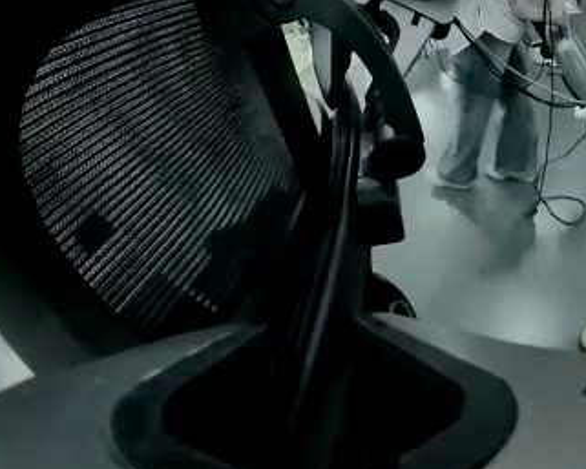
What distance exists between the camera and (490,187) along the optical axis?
122.9cm

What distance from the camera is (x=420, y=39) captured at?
175mm

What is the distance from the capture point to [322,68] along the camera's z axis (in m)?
0.21

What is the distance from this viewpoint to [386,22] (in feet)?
0.60
